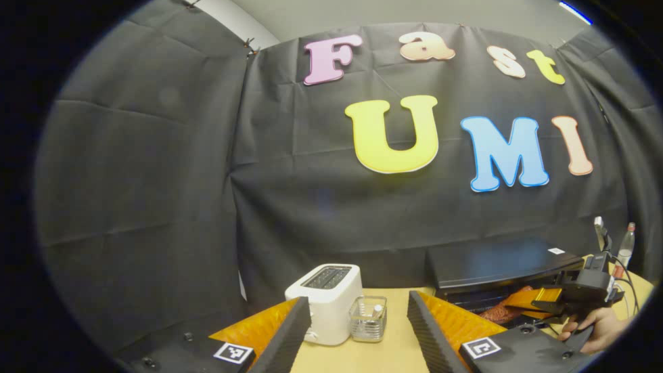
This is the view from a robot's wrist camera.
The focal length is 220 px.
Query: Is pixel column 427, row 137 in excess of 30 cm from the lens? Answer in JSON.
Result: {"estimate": true}
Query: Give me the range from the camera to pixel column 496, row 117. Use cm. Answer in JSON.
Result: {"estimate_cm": 64.1}
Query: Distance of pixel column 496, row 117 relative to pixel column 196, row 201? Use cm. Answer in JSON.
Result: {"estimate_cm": 119.5}
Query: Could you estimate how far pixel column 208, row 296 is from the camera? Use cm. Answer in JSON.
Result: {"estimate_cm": 58.4}
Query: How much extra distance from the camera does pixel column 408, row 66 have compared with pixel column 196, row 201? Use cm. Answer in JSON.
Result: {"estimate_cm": 12.6}
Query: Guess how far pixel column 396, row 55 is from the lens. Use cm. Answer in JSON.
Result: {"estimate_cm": 81.9}
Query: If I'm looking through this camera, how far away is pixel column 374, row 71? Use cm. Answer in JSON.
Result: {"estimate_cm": 83.5}
